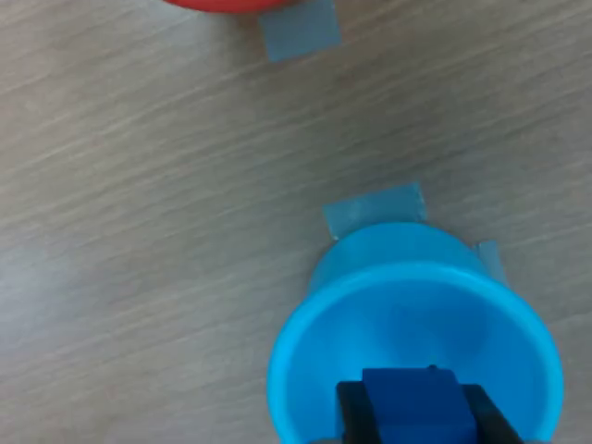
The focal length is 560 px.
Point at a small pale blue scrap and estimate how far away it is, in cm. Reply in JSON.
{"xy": [301, 28], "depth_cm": 23.3}
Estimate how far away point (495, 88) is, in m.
0.232
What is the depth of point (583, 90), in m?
0.228
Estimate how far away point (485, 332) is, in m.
0.246
